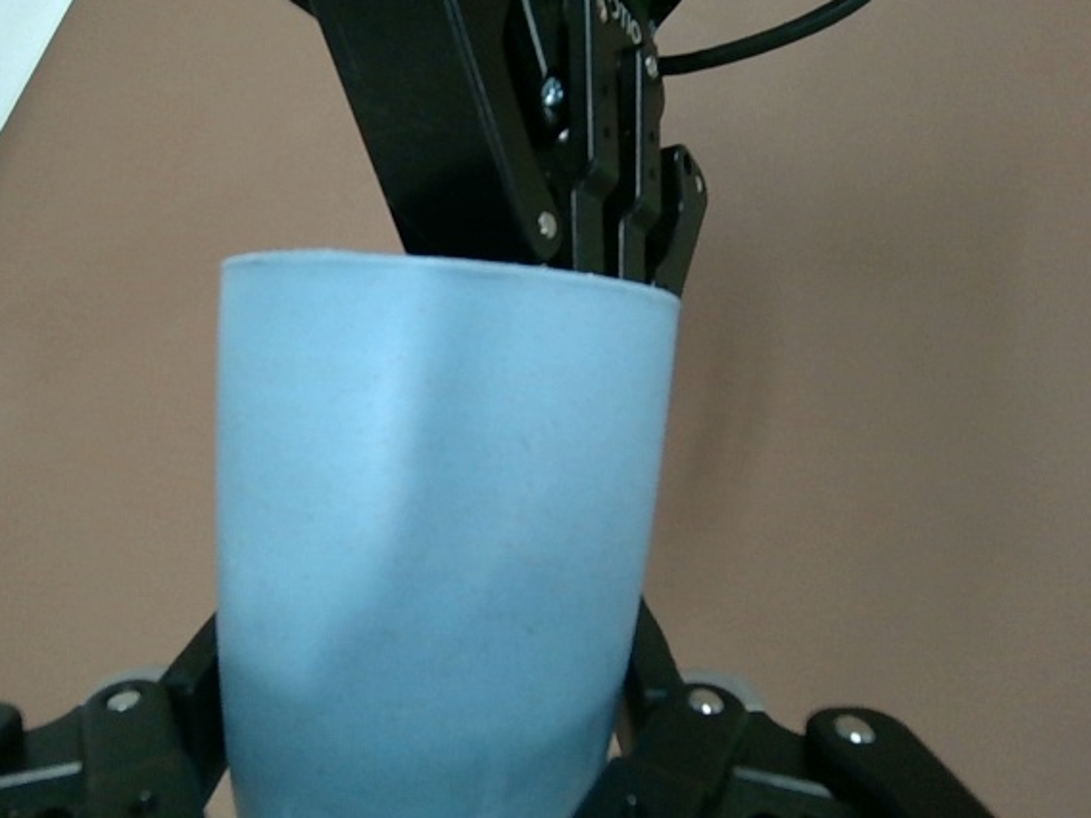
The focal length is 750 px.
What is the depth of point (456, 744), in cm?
11.1
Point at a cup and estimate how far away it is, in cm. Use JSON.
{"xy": [440, 448], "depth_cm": 10.5}
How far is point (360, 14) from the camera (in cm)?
12.6
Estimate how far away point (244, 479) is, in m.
0.115
